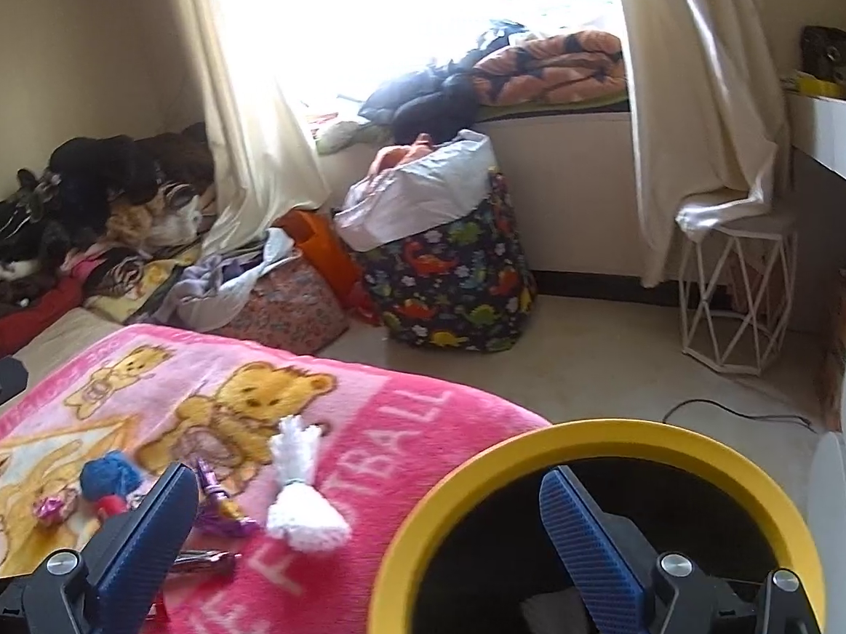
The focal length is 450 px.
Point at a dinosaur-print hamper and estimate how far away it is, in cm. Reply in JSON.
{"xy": [455, 283], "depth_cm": 120.3}
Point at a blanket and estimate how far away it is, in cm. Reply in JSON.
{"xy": [572, 67], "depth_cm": 103.9}
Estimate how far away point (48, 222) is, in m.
1.406
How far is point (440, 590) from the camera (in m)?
0.246
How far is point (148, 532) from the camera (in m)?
0.087
